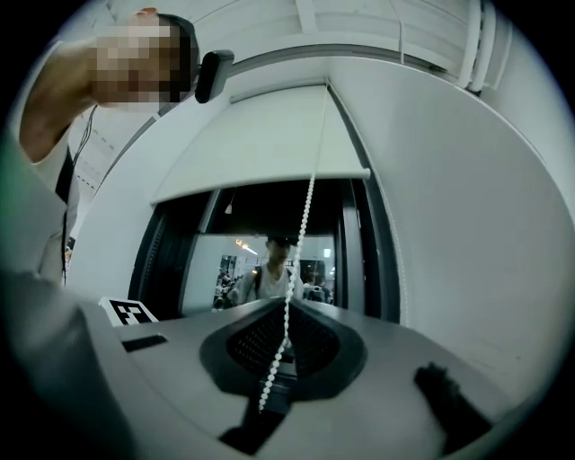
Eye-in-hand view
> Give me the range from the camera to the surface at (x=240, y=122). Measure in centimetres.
50.4 cm
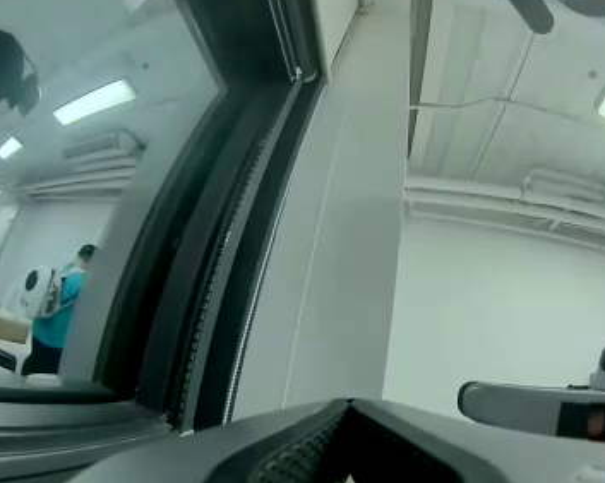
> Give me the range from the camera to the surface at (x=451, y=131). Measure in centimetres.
159.5 cm
